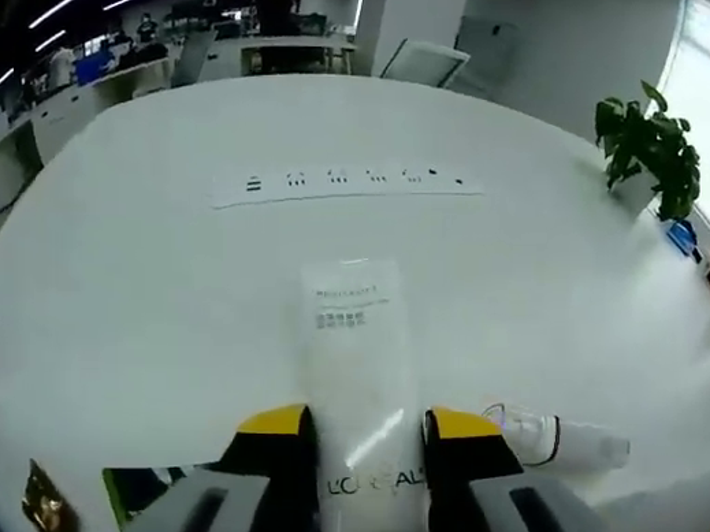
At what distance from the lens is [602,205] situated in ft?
1.383

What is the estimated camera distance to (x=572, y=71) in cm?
144.9

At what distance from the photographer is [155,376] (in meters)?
0.134

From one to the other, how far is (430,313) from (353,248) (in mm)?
78

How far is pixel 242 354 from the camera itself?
0.155m

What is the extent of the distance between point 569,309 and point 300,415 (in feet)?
0.821

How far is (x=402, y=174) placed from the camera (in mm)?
316

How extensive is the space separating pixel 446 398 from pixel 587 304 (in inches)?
7.82

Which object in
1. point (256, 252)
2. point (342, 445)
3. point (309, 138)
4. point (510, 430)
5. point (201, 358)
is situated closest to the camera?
point (342, 445)

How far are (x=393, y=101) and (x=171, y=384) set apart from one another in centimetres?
61.2

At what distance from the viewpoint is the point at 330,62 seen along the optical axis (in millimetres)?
2515

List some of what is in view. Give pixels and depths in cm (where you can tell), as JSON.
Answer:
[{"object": "potted plant", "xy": [647, 153]}, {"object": "white table", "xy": [174, 294], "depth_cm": 17.4}, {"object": "clear-capped spray bottle", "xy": [558, 439]}, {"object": "green tray", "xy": [130, 487]}]

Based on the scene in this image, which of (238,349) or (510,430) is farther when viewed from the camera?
(238,349)

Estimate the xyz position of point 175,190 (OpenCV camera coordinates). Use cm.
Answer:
(-18.7, -8.0, 25.1)

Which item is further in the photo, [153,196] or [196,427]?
[153,196]

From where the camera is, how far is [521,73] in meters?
1.936

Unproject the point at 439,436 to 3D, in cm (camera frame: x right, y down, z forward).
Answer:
(2.7, 5.5, 7.9)

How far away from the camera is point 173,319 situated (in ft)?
0.531
